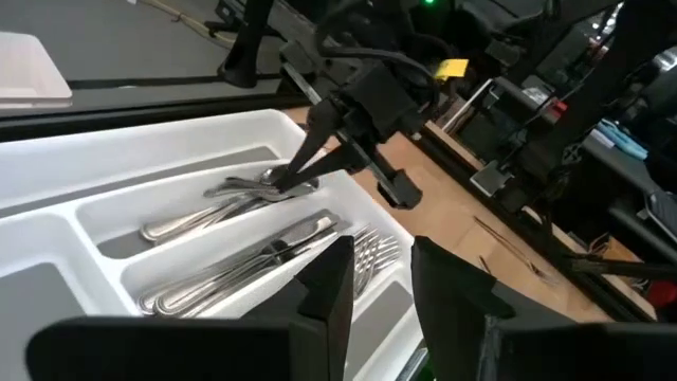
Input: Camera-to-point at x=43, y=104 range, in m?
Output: 1.081
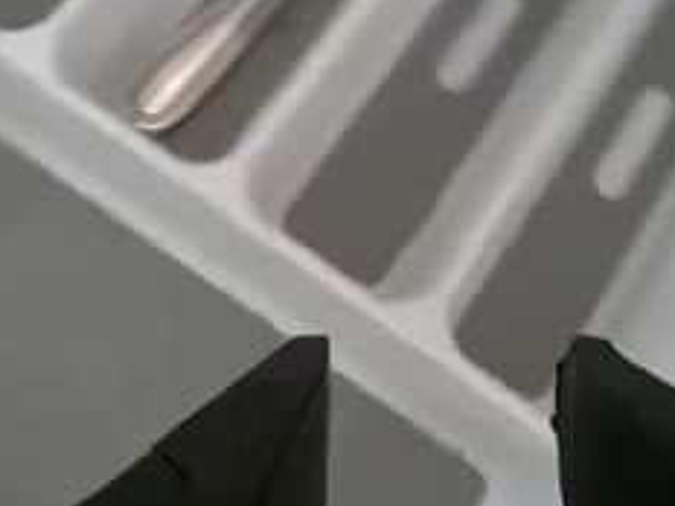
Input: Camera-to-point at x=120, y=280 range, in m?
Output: 0.265
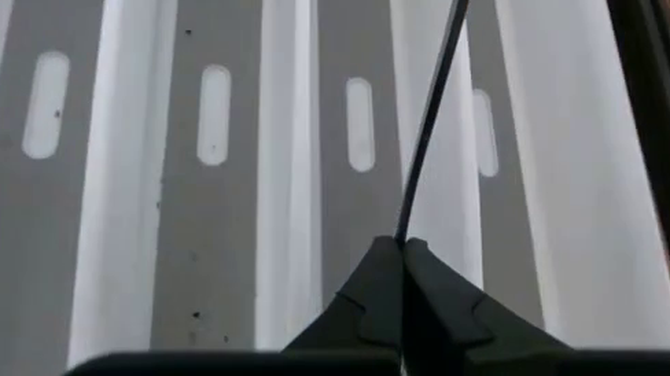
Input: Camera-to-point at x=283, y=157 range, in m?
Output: 0.176
